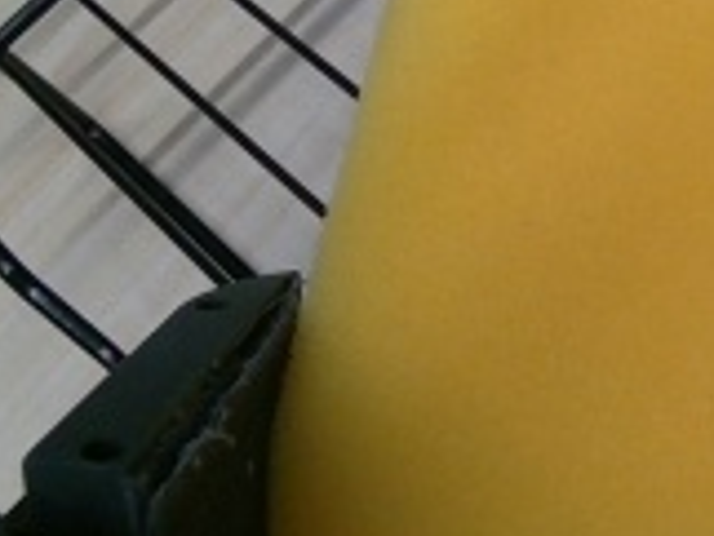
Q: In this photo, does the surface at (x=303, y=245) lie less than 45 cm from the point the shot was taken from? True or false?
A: True.
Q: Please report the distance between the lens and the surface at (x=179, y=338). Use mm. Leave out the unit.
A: 88
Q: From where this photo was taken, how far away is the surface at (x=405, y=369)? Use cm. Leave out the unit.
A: 8.6
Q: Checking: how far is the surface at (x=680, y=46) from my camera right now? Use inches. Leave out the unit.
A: 3.2
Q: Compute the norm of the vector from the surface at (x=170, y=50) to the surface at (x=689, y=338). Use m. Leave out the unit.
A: 0.164
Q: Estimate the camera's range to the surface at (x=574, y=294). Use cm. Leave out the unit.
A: 8.2
